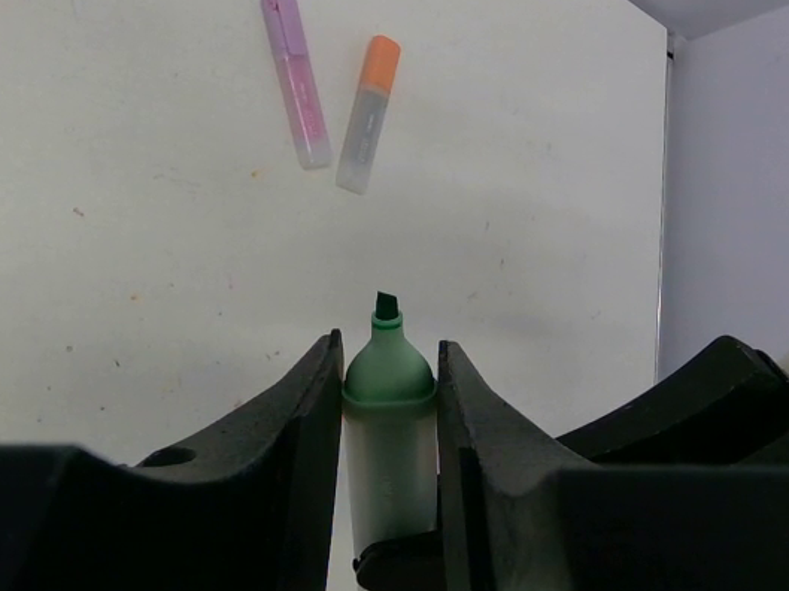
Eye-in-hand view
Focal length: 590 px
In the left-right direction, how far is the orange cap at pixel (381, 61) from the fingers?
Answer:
Should be 0.025m to the left.
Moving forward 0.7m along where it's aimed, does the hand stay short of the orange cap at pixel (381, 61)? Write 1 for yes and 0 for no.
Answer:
0
